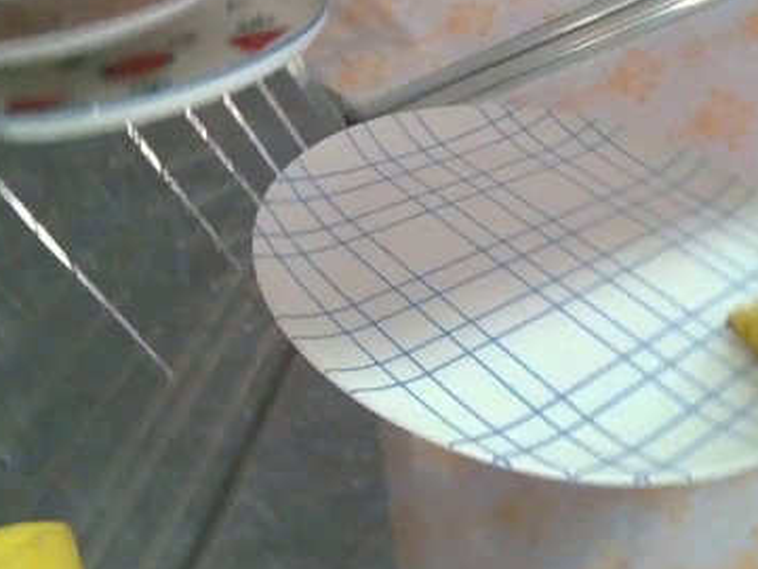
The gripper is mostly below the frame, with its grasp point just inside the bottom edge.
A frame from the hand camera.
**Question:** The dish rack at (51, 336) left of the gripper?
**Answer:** yes

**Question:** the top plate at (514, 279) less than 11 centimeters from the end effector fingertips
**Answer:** no

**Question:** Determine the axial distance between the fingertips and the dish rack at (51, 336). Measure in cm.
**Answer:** 32.2

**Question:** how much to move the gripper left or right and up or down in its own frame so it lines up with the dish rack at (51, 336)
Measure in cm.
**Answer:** left by 23.8, down by 17.0

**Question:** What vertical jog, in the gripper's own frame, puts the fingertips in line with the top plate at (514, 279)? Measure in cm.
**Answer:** down by 8.6

